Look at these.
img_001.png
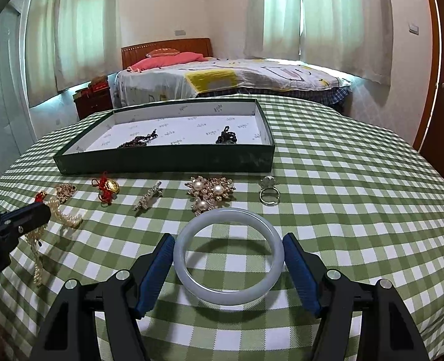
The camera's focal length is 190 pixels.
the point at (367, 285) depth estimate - 6.0 centimetres
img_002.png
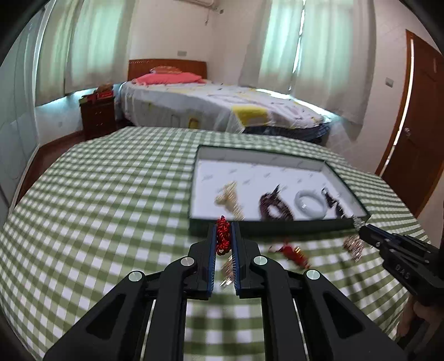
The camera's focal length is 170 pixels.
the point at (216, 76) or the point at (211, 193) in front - the point at (211, 193)
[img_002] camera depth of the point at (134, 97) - 131.1 centimetres
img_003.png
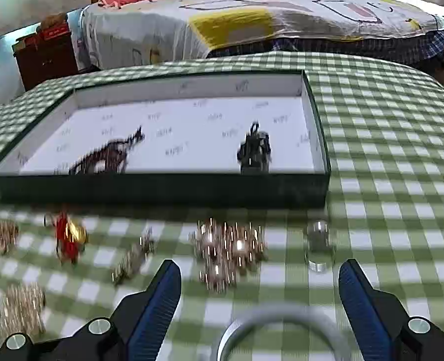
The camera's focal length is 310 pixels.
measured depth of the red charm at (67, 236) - 20.5 centimetres
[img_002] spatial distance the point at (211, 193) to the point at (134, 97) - 157.8 centimetres
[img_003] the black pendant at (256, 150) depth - 27.3 centimetres
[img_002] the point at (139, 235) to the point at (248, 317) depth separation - 6.3 centimetres
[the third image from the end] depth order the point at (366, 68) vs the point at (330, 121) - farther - the point at (366, 68)
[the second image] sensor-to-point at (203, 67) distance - 243.3 centimetres
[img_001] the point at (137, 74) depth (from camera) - 134.9 centimetres
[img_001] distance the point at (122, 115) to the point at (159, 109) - 9.6 centimetres
